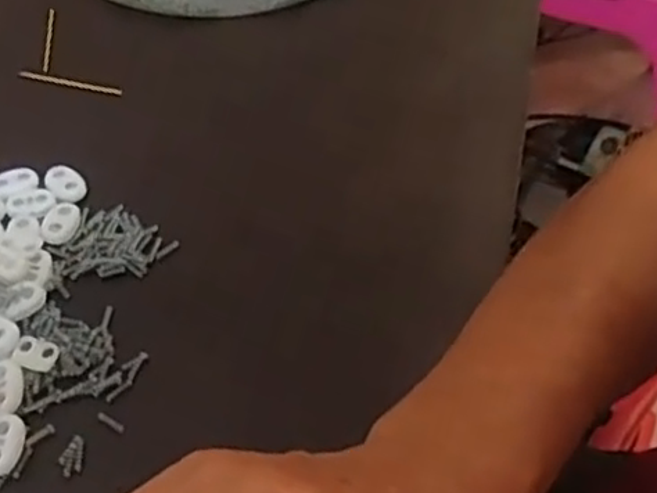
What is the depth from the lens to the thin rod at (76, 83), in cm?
45.1
